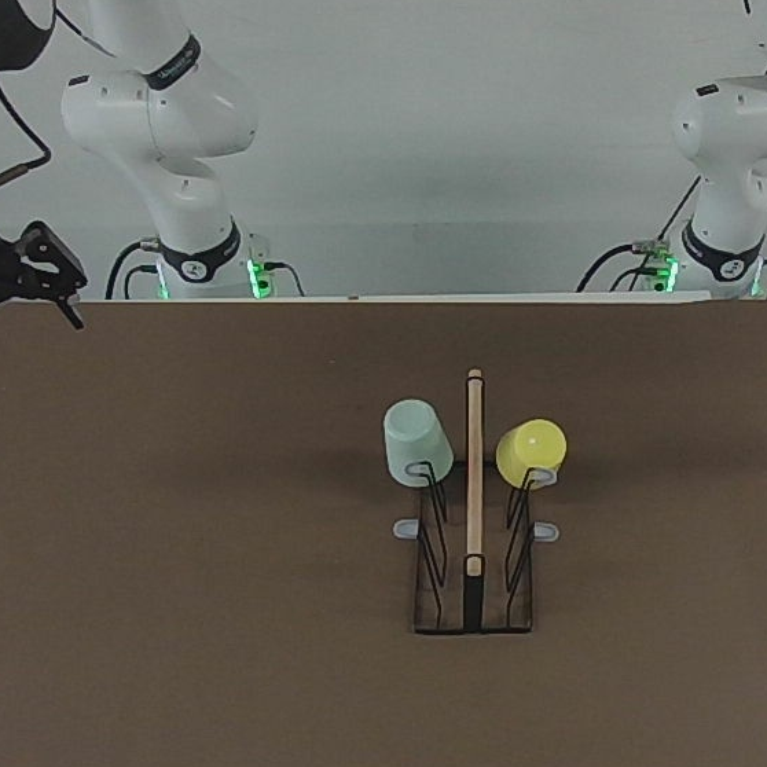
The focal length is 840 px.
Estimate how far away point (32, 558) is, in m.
0.989
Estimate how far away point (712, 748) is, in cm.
87.6
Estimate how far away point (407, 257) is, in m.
1.964
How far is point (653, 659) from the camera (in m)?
0.931
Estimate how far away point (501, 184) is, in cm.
183.1
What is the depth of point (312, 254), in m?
1.948
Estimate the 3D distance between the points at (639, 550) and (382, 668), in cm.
33.5
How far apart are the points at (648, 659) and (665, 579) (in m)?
0.105
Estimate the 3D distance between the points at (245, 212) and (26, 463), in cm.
95.3
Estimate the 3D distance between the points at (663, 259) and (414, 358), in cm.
51.4
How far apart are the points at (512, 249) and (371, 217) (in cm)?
33.2
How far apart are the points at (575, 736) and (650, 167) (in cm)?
132.8
